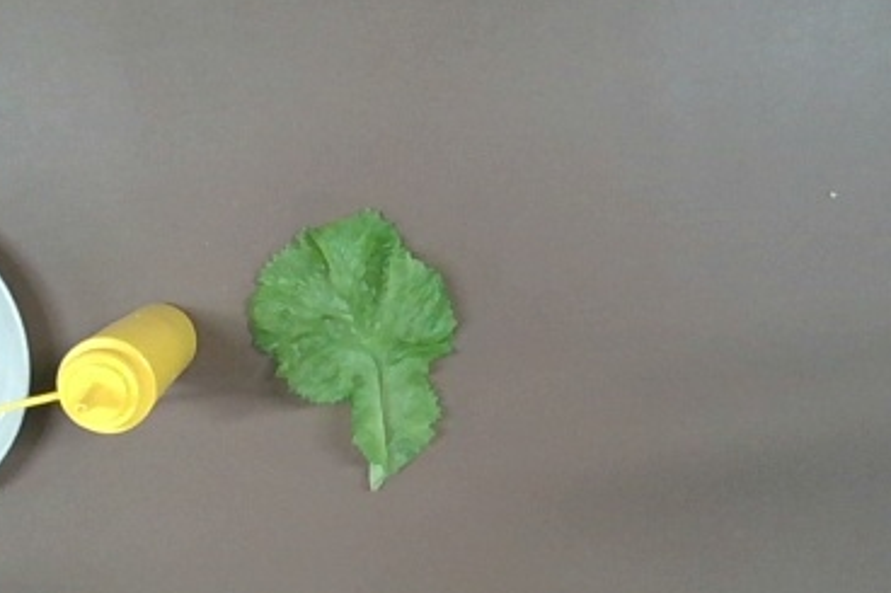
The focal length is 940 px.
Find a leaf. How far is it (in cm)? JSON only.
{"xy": [354, 320], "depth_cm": 56.8}
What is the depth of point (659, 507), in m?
0.604
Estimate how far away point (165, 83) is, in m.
0.557
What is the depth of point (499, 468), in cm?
60.1
